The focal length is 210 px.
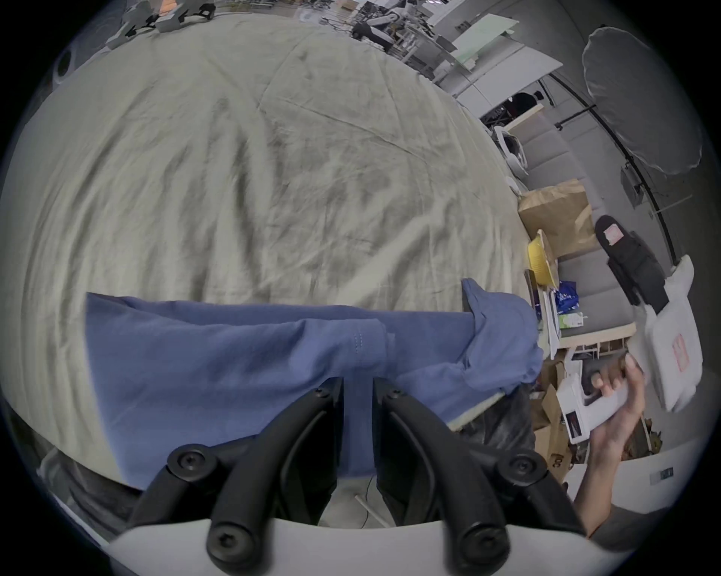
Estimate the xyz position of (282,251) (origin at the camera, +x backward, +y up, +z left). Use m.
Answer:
(-0.142, 0.027, 0.054)

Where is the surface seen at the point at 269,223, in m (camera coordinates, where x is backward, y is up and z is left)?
(-0.140, 0.047, 0.065)

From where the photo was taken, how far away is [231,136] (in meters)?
0.134

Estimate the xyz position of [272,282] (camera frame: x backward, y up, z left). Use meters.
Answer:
(-0.134, 0.004, 0.058)

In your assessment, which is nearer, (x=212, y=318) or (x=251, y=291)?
(x=212, y=318)

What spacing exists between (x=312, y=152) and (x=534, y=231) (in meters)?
0.707

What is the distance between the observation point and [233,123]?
136 millimetres

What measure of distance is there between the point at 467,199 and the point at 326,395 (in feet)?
1.223

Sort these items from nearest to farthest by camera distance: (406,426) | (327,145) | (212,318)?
(406,426)
(212,318)
(327,145)

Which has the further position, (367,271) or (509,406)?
(509,406)

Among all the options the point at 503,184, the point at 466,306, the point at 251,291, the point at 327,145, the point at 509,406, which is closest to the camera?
the point at 251,291

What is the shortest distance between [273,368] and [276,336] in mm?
19

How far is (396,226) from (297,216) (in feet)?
0.330

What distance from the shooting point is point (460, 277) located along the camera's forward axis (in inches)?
9.81

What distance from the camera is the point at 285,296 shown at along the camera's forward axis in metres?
0.137

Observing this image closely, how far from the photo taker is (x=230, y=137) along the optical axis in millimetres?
133

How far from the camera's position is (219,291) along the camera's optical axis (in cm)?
11.4

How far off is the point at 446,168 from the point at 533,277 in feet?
1.234

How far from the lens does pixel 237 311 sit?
109 millimetres

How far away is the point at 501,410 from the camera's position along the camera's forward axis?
12.01 inches

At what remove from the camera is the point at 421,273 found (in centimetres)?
21.1

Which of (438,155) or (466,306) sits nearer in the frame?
(466,306)

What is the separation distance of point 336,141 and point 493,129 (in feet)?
3.485
